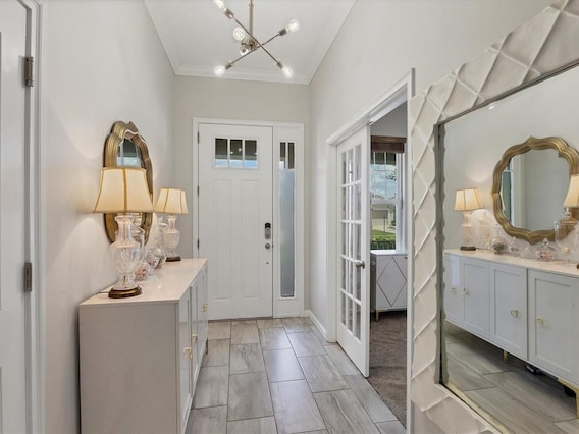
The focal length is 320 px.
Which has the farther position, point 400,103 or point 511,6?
point 400,103

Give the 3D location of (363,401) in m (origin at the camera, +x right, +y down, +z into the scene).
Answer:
(0.51, 1.28, 2.23)

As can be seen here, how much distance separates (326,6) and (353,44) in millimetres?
450

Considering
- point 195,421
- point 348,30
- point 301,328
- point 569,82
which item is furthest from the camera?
point 301,328

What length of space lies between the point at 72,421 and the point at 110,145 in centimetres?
143

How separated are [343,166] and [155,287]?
2045mm

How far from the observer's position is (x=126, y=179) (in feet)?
5.30

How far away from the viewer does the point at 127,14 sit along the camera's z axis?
226 cm

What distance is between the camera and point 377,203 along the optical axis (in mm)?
4539

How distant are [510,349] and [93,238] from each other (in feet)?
6.42

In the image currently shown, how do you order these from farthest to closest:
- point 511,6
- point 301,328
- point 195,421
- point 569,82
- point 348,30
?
point 301,328
point 348,30
point 195,421
point 511,6
point 569,82

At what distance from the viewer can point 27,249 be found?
1205mm

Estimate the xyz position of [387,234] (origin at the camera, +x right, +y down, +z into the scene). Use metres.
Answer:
(1.39, 0.25, 4.53)

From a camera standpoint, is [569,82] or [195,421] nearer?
[569,82]

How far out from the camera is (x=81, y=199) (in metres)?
1.61

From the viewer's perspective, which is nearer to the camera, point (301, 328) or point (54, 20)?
point (54, 20)

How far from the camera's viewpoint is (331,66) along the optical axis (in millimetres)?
3198

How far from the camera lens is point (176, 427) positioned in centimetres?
164

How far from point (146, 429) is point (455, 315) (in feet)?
5.11

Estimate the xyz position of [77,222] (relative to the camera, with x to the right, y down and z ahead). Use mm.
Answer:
(-1014, 27, 1574)

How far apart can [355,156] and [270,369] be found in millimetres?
1948

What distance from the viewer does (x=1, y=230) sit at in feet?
3.56

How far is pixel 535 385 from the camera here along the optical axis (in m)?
1.03
